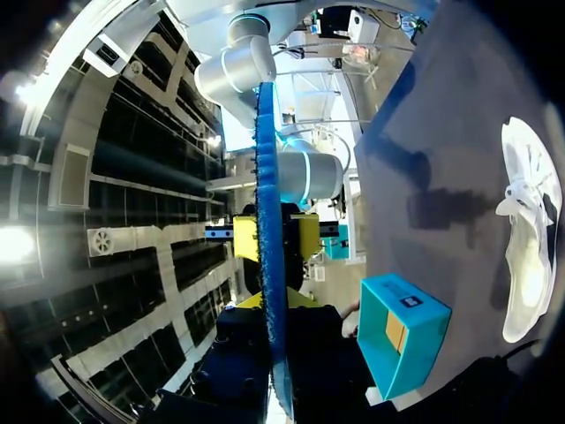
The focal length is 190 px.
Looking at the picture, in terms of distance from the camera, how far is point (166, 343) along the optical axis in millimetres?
3795

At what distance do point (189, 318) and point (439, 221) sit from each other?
22.089 feet

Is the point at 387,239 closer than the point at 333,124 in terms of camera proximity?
Yes

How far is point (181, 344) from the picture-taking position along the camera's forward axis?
4.340m

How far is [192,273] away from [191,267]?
0.223m

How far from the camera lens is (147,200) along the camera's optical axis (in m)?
4.154

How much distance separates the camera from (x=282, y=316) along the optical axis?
0.064 metres

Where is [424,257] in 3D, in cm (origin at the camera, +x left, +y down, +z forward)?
(-41.1, 11.7, 41.0)

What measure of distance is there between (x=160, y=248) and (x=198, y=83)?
5.407m

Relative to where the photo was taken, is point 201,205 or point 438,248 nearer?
point 438,248

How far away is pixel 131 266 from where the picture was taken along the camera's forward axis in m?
3.433

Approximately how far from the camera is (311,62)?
96.91 inches

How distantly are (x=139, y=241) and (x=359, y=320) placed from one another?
508.8 centimetres

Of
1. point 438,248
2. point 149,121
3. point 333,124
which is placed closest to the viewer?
point 438,248

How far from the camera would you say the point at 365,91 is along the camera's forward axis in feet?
6.194

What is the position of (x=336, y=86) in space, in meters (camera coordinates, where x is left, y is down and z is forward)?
(-0.951, -2.211, 2.502)

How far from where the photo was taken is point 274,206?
6.5 centimetres

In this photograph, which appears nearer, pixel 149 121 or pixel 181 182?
pixel 149 121

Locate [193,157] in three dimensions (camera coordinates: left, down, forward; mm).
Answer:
(3105, -2103, 5937)

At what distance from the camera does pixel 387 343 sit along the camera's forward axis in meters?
0.534

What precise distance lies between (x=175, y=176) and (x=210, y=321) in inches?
213.12

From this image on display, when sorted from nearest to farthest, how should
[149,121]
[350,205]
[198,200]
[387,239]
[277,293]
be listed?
[277,293]
[387,239]
[350,205]
[149,121]
[198,200]

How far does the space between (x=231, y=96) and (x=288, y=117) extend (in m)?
3.641
